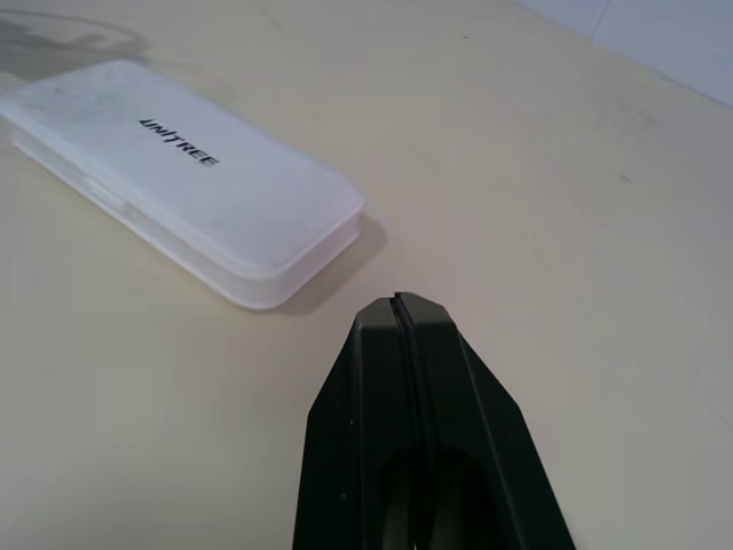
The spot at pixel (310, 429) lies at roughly 0.06 m from the camera.
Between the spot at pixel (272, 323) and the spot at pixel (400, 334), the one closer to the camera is the spot at pixel (400, 334).
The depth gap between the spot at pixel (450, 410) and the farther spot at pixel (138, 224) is 0.14 m.
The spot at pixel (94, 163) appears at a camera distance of 0.20 m.
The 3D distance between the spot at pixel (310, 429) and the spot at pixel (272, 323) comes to 0.12 m.
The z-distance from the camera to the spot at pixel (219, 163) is 0.21 m.
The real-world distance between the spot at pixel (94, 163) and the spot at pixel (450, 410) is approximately 0.20 m.
